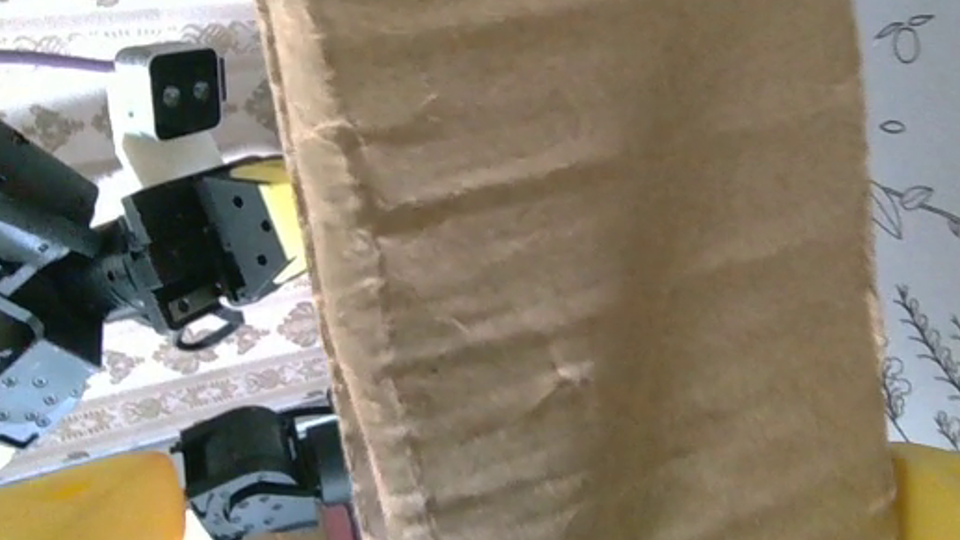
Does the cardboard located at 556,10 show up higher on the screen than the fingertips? Yes.
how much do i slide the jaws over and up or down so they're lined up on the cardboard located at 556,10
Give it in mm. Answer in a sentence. Adjust 3 mm right and 59 mm up.
